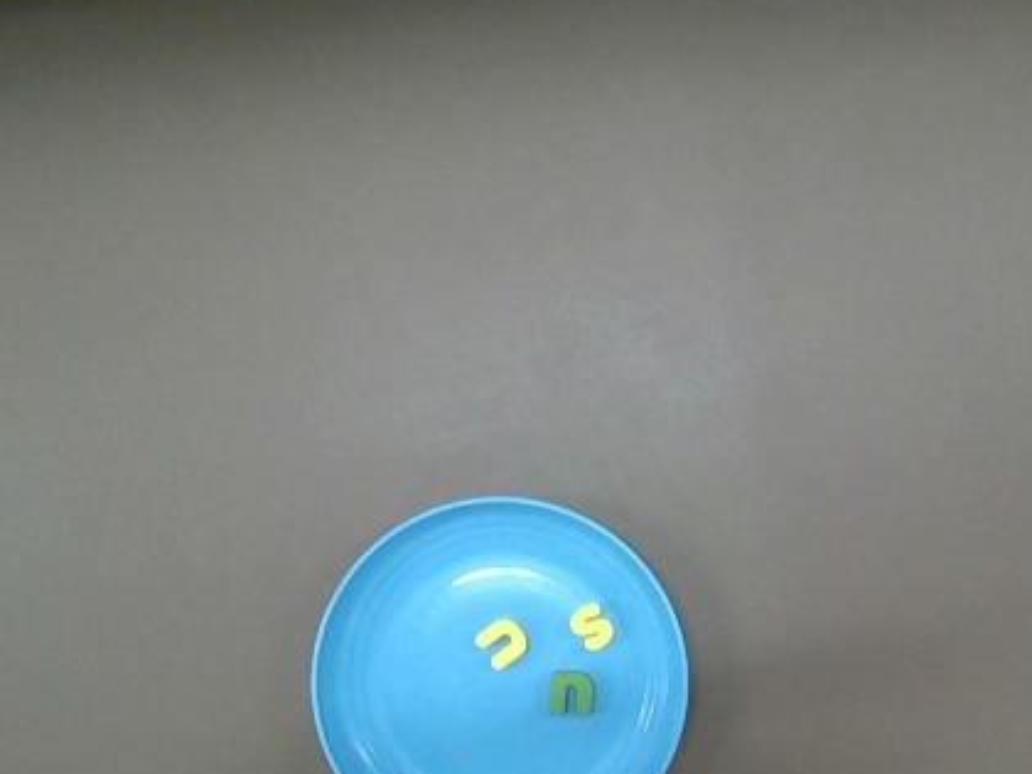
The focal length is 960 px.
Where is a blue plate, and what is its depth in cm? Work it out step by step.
Position in the image: (500, 662)
Endpoints: (313, 684), (686, 684)
Size in the image = 686 − 313 = 373 px
Real size ≈ 19.8 cm
Depth = focal length × real size ÷ size in the image = 960 × 19.8 ÷ 373 = 51.0 cm
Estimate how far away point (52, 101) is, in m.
0.512
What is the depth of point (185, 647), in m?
0.520
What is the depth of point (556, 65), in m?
0.520
